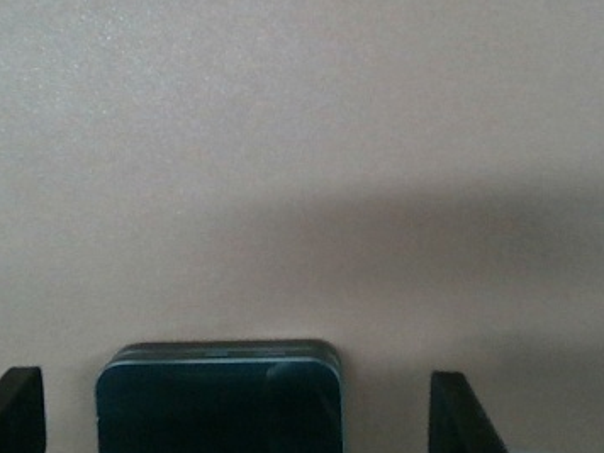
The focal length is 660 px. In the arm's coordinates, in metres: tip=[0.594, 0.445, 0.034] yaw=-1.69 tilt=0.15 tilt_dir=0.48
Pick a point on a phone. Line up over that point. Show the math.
Phone: at (219, 435)
Where the gripper would land: (254, 358)
Gap right in the picture: about -0.010 m
Gap up in the picture: about -0.022 m
Picture right, in the arm's axes = (cos(yaw), sin(yaw)) = (cos(-1.69), sin(-1.69)) = (-0.119, -0.993)
Picture up, in the arm's axes = (-sin(yaw), cos(yaw)) = (0.993, -0.119)
Move = gap right * picture right + gap up * picture up = -0.010 * (-0.119, -0.993) + (-0.022) * (0.993, -0.119) = (-0.021, 0.013) m
New position = tip + move = (0.594, 0.445) + (-0.021, 0.013) = (0.573, 0.458) m
Length of the move = sqrt((-0.021)^2 + 0.013^2) = 0.025 m
Lined up before moving (within 0.02 m)? 0.025 >= 0.02, so no
